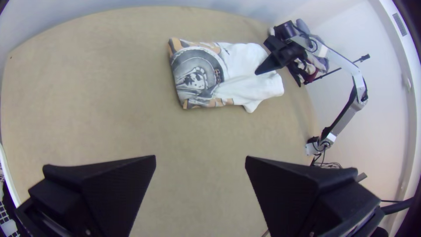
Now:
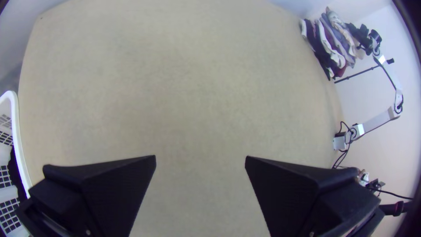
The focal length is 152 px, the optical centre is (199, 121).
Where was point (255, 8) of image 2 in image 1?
[219, 25]
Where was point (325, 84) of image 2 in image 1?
[294, 92]
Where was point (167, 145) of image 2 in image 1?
hidden
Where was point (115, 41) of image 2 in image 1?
[79, 89]
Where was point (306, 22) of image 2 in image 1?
[274, 29]
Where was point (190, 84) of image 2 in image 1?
[153, 128]
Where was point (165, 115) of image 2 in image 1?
hidden
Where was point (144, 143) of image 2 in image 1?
hidden
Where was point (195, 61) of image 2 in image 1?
[156, 103]
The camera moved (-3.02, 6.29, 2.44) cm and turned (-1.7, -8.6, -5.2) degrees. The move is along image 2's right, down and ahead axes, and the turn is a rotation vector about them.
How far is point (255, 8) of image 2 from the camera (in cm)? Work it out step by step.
Same point in image 1: (219, 25)
Lens distortion: too large to triangulate
Depth ≈ 40.2 cm
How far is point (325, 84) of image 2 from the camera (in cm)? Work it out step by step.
Same point in image 1: (294, 92)
Lens distortion: too large to triangulate
Depth ≈ 50.1 cm
